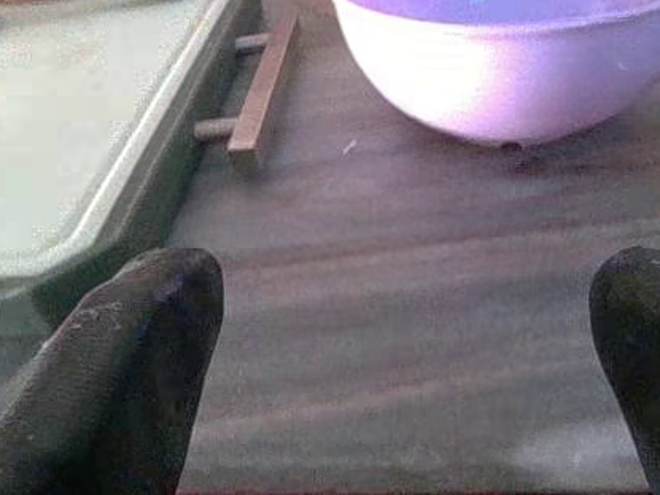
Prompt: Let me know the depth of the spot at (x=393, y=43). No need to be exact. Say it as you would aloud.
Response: Twenty centimetres.

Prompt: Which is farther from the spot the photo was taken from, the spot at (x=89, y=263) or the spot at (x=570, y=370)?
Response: The spot at (x=89, y=263).

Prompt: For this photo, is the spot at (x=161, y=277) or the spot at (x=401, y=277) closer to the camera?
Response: The spot at (x=161, y=277).

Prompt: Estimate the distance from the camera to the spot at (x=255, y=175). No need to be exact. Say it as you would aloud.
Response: Twenty-five centimetres.

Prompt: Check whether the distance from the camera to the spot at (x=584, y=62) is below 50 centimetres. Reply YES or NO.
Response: YES.

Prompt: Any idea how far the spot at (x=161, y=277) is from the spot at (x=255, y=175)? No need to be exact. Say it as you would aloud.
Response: Seventeen centimetres.

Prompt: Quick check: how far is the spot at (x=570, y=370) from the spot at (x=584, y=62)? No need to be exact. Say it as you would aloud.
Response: Nine centimetres.

